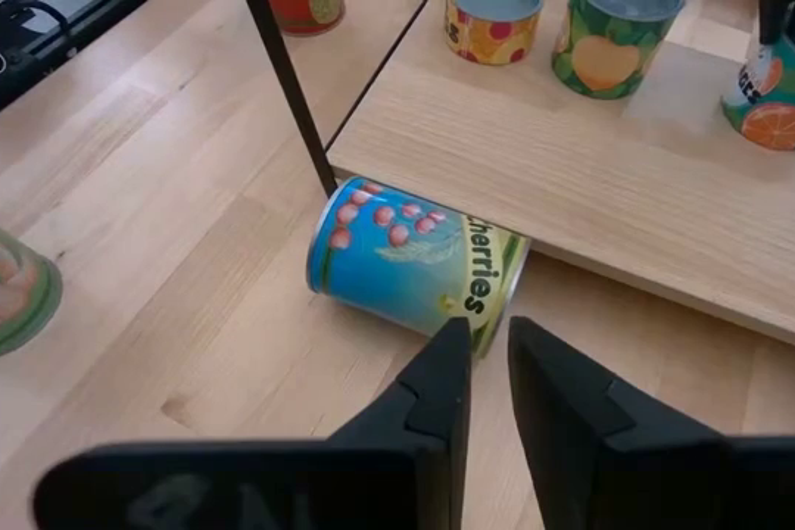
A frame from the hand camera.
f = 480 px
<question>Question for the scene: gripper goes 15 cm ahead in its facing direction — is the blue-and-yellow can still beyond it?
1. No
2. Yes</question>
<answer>1.</answer>
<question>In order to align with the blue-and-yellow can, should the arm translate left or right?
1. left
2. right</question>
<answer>1.</answer>
